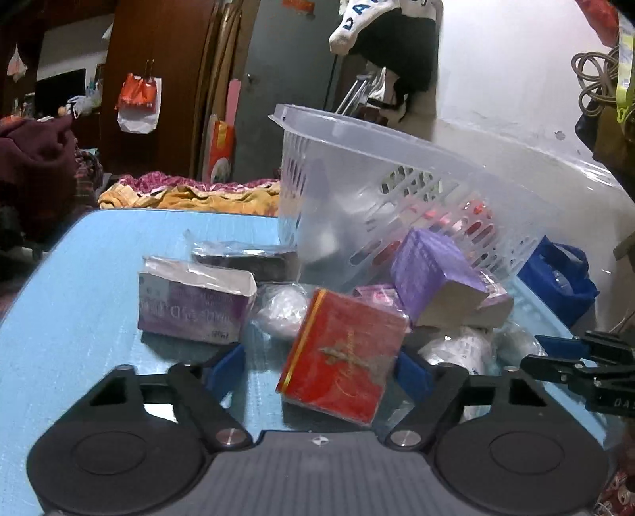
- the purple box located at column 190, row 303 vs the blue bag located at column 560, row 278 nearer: The purple box
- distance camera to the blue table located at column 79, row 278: 175 millimeters
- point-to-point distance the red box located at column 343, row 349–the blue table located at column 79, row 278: 204 millimeters
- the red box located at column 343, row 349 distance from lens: 137 millimeters
